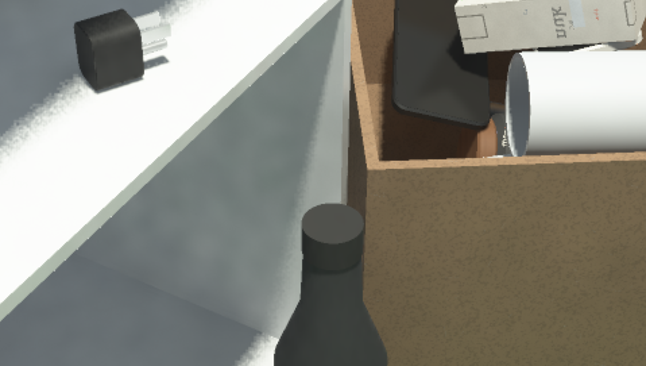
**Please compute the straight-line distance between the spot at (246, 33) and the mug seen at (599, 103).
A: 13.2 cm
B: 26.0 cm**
B: 26.0 cm

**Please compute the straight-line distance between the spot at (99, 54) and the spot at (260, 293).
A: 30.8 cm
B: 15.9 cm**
A: 30.8 cm

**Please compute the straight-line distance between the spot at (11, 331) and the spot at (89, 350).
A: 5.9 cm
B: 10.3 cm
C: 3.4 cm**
A: 5.9 cm

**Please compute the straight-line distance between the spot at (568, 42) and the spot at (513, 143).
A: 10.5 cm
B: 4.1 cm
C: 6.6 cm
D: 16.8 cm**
A: 10.5 cm

